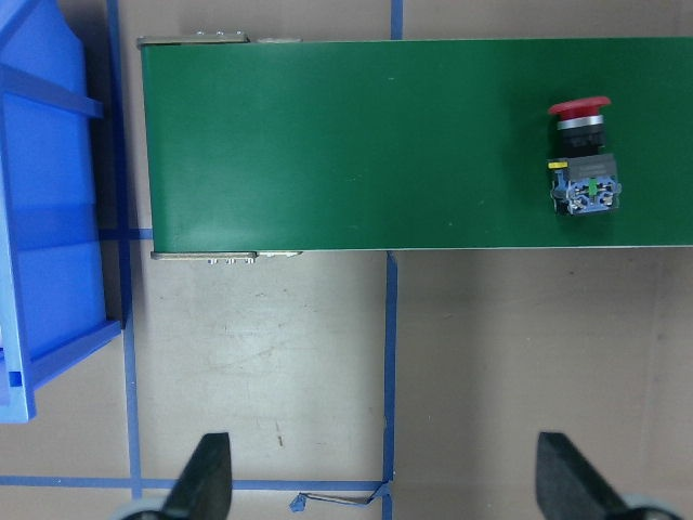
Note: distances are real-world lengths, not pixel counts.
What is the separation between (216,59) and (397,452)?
37.1cm

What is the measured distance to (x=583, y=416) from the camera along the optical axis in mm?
467

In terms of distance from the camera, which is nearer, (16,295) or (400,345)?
(16,295)

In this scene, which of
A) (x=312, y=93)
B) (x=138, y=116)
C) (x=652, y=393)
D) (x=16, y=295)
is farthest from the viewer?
(x=652, y=393)

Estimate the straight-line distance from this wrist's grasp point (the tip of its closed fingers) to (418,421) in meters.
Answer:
0.326

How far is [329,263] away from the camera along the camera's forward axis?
17.69 inches

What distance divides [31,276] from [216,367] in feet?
0.578

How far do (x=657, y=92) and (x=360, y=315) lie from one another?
290 millimetres

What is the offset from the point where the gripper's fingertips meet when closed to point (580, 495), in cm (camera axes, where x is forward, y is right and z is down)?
(-4.3, 4.2, -0.3)

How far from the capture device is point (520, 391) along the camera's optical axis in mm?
464

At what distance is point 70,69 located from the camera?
396mm

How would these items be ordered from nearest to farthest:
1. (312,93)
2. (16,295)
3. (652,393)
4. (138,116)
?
1. (16,295)
2. (312,93)
3. (138,116)
4. (652,393)

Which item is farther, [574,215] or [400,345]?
[400,345]

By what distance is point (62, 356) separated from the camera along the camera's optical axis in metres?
0.365

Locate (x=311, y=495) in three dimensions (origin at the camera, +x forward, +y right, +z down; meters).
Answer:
(0.477, -0.036, 0.222)

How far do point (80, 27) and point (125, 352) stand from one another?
285mm

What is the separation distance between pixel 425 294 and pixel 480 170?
12.9 cm

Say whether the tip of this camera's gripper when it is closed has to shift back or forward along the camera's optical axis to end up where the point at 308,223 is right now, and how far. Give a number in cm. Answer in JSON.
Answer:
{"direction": "forward", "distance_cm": 21.5}

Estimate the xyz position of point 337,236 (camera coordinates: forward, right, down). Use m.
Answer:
(0.376, -0.009, -0.019)

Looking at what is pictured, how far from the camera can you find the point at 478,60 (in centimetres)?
36.0

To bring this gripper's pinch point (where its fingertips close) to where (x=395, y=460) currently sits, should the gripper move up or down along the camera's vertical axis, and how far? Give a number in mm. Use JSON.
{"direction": "down", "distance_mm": 130}

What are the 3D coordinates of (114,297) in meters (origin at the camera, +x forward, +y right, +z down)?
(0.454, -0.213, 0.032)

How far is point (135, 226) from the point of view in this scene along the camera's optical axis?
1.462 feet

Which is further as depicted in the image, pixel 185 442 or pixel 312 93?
pixel 185 442

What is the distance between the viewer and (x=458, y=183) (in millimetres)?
372

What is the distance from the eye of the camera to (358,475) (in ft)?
1.561

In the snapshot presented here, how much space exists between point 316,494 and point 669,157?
41.5 centimetres
